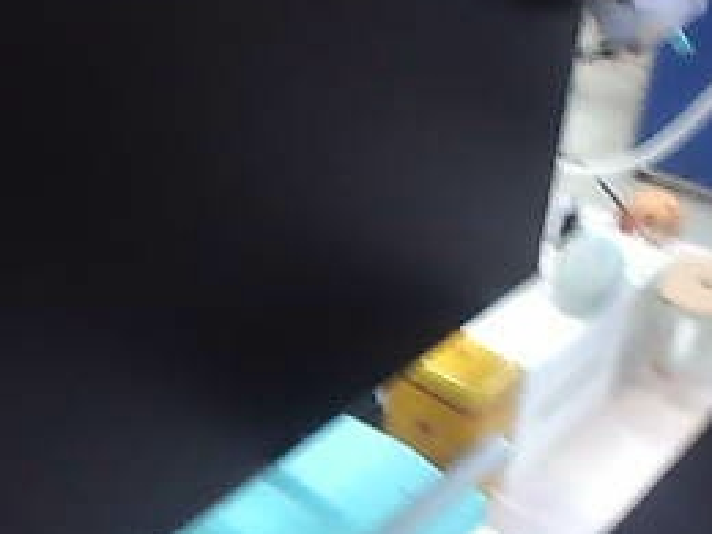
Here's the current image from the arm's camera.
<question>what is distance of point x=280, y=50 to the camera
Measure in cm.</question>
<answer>56.1</answer>
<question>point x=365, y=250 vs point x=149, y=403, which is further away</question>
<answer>point x=365, y=250</answer>
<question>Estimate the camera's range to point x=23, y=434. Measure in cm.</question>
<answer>52.0</answer>
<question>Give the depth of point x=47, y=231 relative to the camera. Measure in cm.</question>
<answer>49.2</answer>
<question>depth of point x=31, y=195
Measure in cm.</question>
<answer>47.9</answer>
